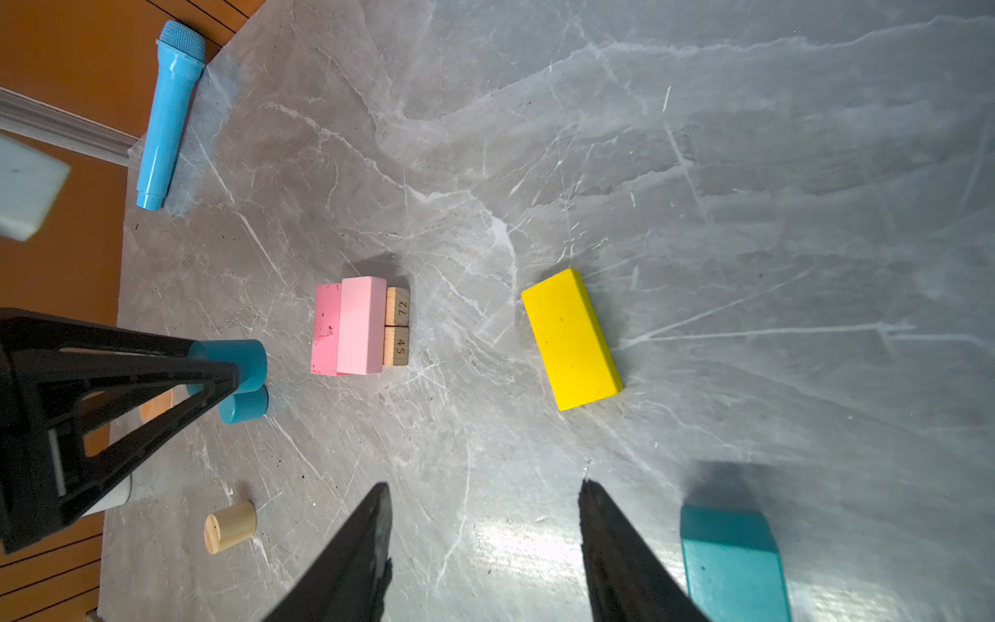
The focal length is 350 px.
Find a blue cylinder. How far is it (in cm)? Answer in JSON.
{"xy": [243, 353], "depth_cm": 20.3}
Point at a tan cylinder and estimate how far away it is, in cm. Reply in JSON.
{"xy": [229, 525], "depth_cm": 30.5}
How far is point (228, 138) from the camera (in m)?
0.419
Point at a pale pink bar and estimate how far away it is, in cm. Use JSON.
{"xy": [364, 290], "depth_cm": 23.0}
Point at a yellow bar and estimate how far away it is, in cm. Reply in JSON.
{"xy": [582, 372], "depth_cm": 16.6}
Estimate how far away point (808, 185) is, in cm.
14.1
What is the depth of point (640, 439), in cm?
16.5
